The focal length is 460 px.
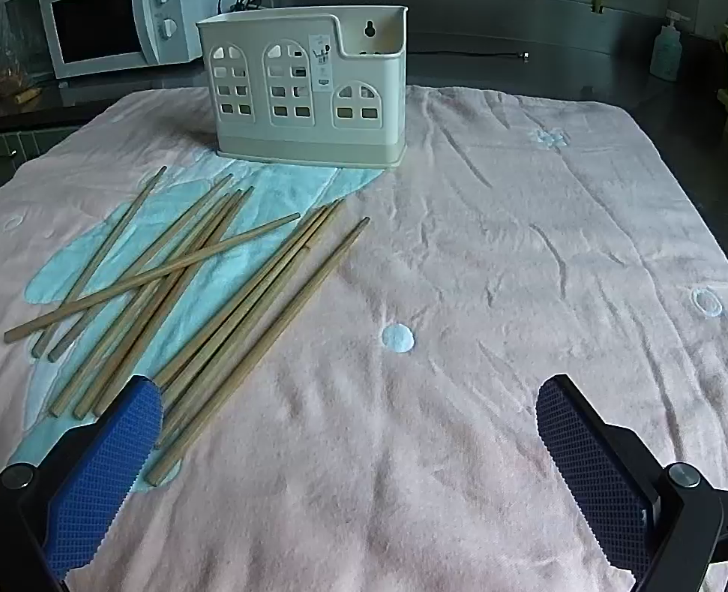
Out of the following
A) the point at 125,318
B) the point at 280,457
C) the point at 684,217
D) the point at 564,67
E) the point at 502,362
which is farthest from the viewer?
the point at 564,67

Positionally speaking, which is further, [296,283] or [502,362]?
[296,283]

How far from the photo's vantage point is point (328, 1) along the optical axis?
0.982 m

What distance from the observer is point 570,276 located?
0.297 m

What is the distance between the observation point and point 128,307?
11.09 inches

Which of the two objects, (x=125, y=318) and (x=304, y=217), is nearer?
(x=125, y=318)

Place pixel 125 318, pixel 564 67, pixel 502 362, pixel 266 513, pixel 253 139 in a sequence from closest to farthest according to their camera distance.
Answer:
1. pixel 266 513
2. pixel 502 362
3. pixel 125 318
4. pixel 253 139
5. pixel 564 67

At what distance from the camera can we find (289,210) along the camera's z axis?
36.6 cm

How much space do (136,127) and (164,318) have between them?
1.273ft

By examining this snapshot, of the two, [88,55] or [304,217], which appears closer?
[304,217]

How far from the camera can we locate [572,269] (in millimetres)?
302

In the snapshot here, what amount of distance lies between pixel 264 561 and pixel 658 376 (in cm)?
23.2

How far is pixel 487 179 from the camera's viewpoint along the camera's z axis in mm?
396

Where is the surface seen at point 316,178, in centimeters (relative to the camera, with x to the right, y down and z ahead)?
(-4.2, -10.4, 40.3)

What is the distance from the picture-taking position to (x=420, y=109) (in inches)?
20.77

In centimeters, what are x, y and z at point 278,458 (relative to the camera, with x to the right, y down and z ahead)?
(-4.0, 7.9, 21.1)

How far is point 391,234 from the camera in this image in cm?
33.6

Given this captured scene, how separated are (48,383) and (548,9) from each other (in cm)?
118.4

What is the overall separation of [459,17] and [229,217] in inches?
36.21

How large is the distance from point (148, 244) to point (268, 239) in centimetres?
10.1

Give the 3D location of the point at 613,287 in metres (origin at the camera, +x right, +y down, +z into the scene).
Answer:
(0.173, -0.002, 0.287)

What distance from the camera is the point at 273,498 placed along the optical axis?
0.195 meters

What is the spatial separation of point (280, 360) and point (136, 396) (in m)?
0.159
